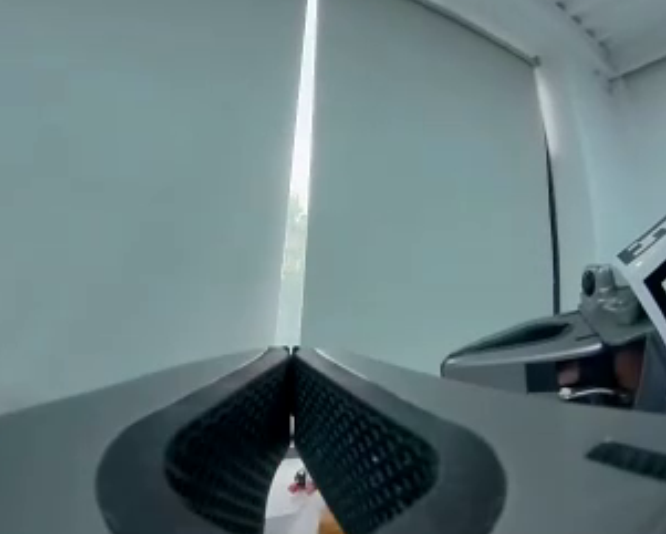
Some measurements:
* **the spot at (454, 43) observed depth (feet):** 5.2
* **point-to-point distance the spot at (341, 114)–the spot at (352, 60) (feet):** 0.9
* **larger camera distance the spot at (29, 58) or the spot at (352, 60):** spot at (352, 60)
